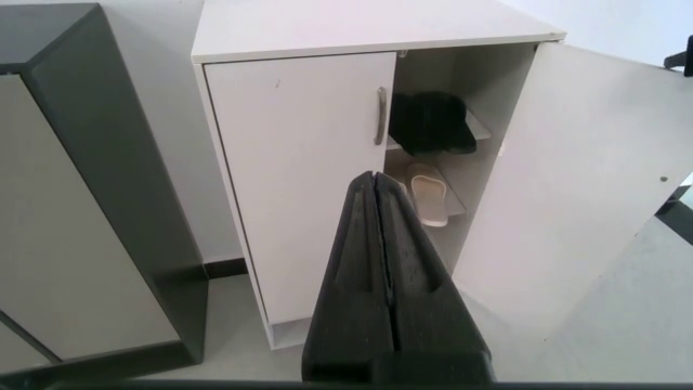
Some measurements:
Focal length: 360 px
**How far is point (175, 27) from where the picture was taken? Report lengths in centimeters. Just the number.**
64.7

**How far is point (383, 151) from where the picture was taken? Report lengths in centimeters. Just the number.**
57.7

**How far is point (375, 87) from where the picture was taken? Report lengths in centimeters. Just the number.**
49.7

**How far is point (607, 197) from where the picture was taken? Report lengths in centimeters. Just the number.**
57.1

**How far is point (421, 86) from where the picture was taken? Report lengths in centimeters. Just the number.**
82.2

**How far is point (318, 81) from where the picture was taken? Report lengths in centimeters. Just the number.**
47.4

